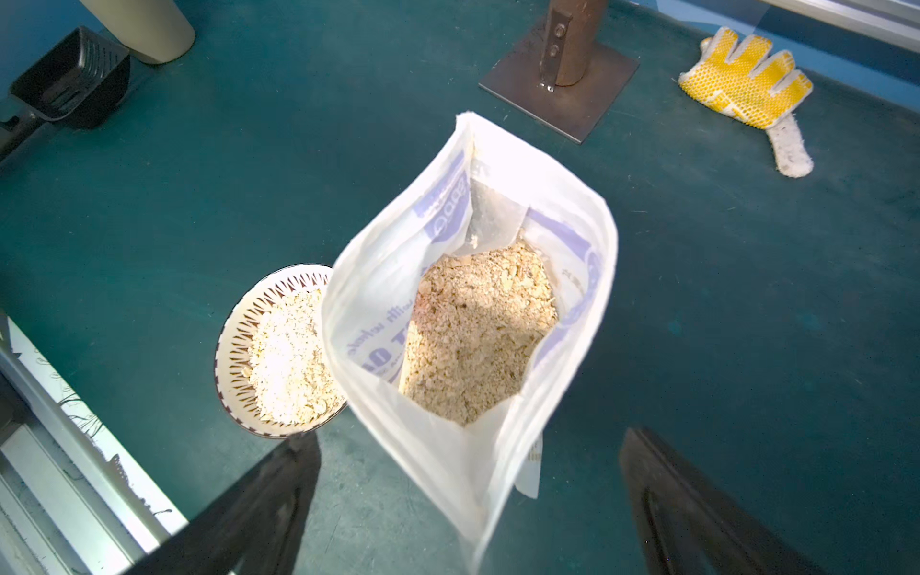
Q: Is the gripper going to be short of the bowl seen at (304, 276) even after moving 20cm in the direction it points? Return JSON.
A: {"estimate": false}
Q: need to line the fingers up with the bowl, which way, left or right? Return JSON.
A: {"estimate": "left"}
